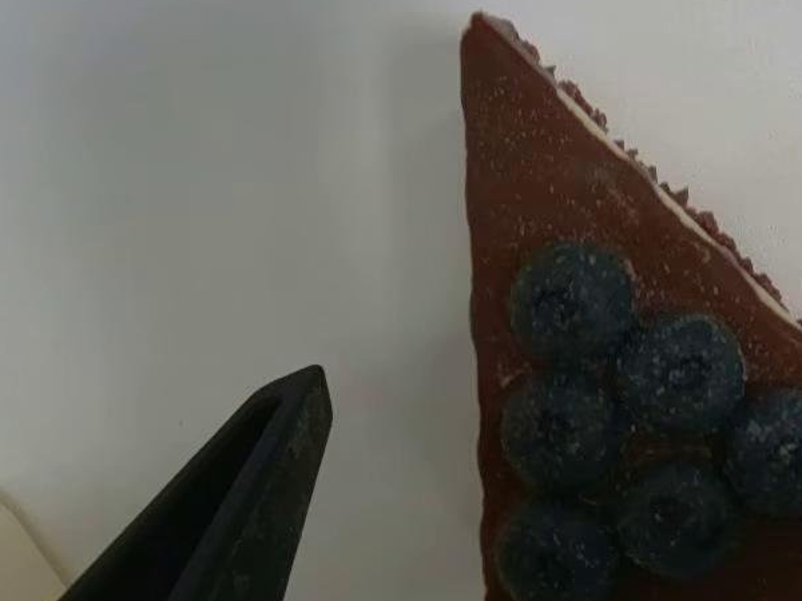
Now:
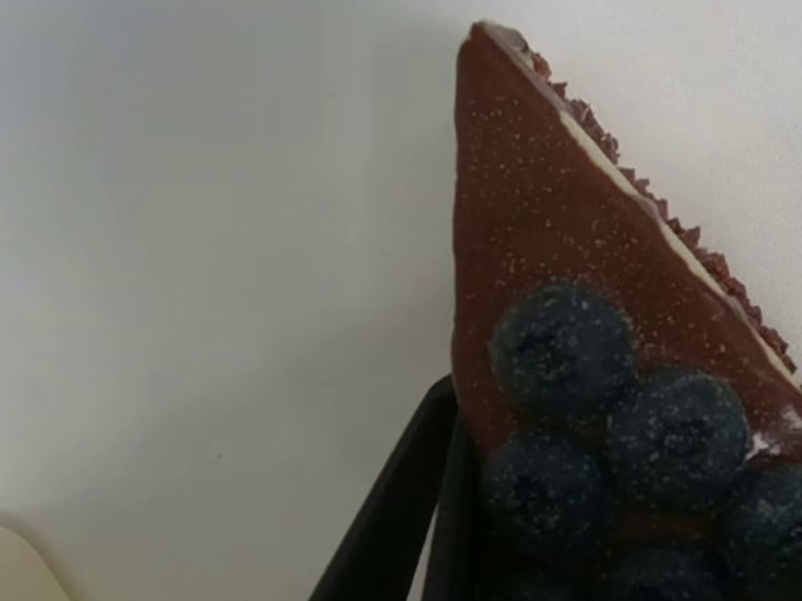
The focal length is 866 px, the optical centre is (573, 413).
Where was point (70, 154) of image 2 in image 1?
[39, 152]
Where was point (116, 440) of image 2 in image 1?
[90, 415]
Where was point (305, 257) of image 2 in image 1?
[256, 238]
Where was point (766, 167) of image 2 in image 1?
[668, 140]
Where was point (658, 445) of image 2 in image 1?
moved
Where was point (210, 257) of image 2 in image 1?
[170, 242]
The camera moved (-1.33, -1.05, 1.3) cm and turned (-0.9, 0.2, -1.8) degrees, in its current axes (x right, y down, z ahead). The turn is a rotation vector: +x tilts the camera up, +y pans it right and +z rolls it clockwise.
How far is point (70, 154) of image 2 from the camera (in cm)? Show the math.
Same point in image 1: (39, 152)
Lens distortion: small
Corrected for the turn = (39, 152) rotated by (0.9, -0.2, 1.8) degrees = (41, 120)
Shift in y = 120 − 154 = -34 px
Pixels from centre = 120 − 413 = -293 px
Depth = (focal length × move down − pixels from centre × move ahead) / shift = (866 × (-1.05) − (-293) × 1.3) / (-34) = (-909.3 − (-380.9)) / (-34) = -528.4 / (-34) = 15.5 cm
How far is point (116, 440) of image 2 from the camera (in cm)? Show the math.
Same point in image 1: (90, 415)
Lens distortion: small
Corrected for the turn = (90, 415) rotated by (0.9, -0.2, 1.8) degrees = (86, 386)
Shift in y = 386 − 440 = -54 px
Pixels from centre = 386 − 413 = -27 px
Depth = (focal length × move down − pixels from centre × move ahead) / shift = (866 × (-1.05) − (-27) × 1.3) / (-54) = (-909.3 − (-35.1)) / (-54) = -874.2 / (-54) = 16.2 cm
